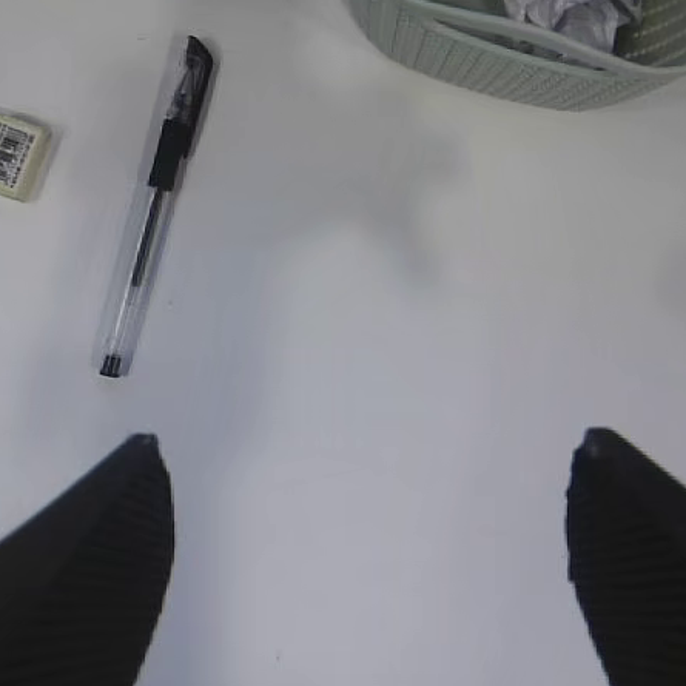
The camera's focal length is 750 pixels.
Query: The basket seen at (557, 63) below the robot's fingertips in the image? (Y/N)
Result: N.
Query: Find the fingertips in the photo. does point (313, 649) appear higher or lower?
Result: Lower.
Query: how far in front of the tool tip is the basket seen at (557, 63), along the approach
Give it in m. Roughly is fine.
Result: 0.18 m forward.
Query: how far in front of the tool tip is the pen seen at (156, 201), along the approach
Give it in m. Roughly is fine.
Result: 0.22 m forward.
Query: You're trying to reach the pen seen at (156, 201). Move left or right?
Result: Left!
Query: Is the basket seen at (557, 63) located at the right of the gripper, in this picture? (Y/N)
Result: Y
